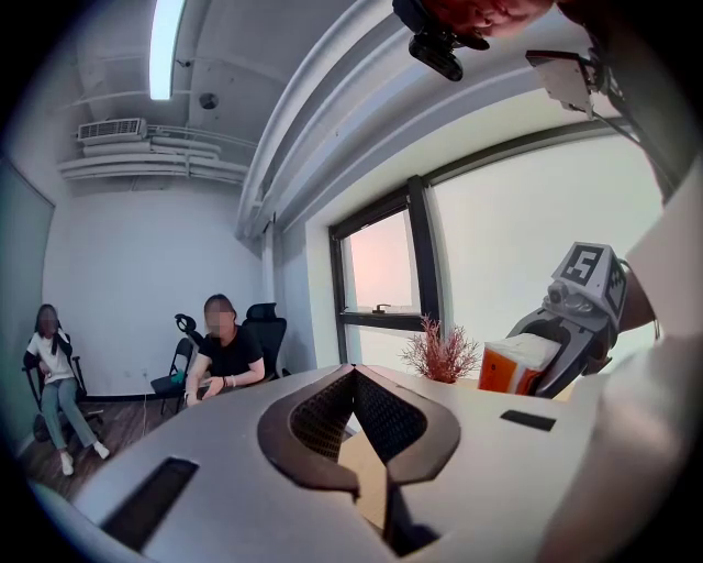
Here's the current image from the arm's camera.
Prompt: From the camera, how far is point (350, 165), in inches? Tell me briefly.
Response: From the lens, point (350, 165) is about 38.3 in away.

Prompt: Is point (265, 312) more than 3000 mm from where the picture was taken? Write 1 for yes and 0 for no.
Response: 0

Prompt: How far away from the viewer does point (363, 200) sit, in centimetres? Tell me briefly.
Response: The range from the camera to point (363, 200) is 116.8 cm.

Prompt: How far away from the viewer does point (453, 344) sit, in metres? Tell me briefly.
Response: Along the camera's viewing axis, point (453, 344) is 0.405 m out.

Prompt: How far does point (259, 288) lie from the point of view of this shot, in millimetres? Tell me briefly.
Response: The distance from the camera to point (259, 288) is 2120 mm.

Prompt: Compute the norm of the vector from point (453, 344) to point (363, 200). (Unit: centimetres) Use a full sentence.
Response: Taking depth into account, point (453, 344) and point (363, 200) are 111.6 cm apart.

